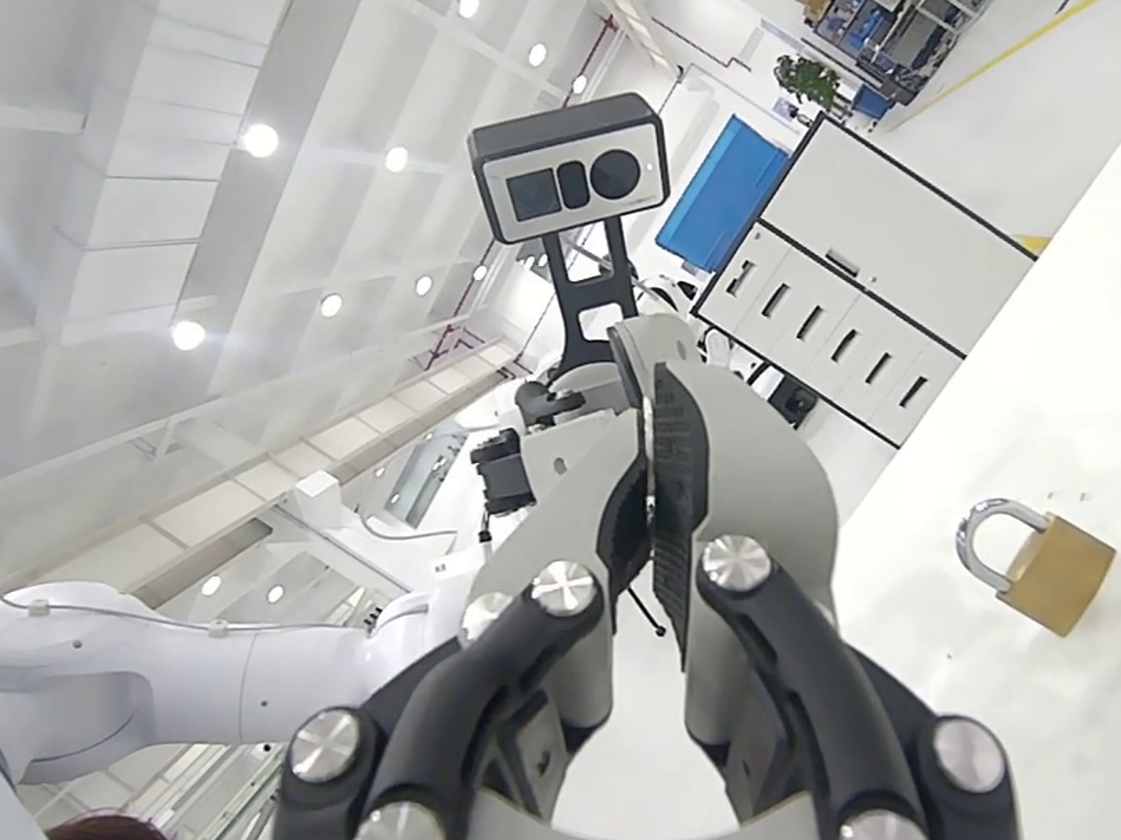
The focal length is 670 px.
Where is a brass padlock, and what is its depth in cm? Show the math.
Location: (1057, 567)
Edges: (1003, 602), (1054, 515)
Span in the image = sqrt((1054 - 1003)**2 + (602 - 515)**2) = 101 px
Physical span ~ 4.2 cm
Distance from the camera = focal length * physical span / span in the image = 670 * 4.2 / 101 = 27.9 cm
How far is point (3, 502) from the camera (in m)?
3.32
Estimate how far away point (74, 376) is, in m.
3.35
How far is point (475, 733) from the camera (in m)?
0.07
